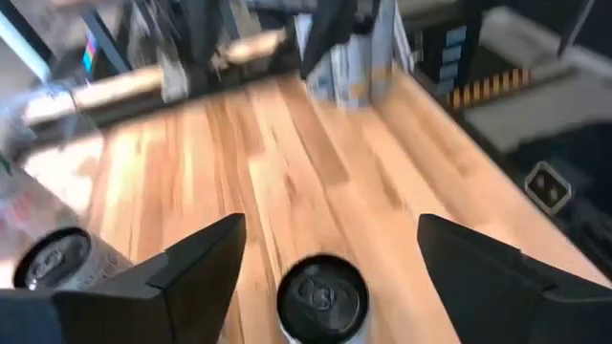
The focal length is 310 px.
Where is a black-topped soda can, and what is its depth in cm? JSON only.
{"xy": [321, 296], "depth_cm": 17.6}
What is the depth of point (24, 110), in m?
0.652
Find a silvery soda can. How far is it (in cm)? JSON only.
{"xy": [71, 261], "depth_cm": 22.3}
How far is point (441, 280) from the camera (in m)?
0.092
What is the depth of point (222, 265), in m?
0.084
